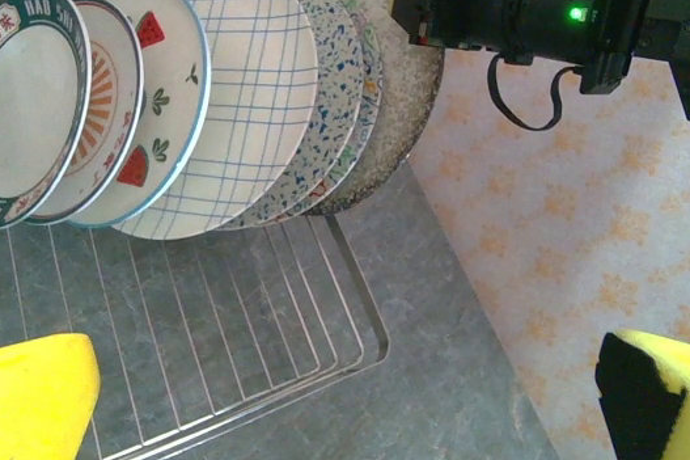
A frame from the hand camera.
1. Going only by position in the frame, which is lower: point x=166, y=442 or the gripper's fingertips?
Point x=166, y=442
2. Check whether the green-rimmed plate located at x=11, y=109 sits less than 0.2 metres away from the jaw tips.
No
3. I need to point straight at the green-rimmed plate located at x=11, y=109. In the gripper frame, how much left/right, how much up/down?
Left: 0.261 metres; down: 0.061 metres
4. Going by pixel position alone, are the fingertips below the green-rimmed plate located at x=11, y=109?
Yes
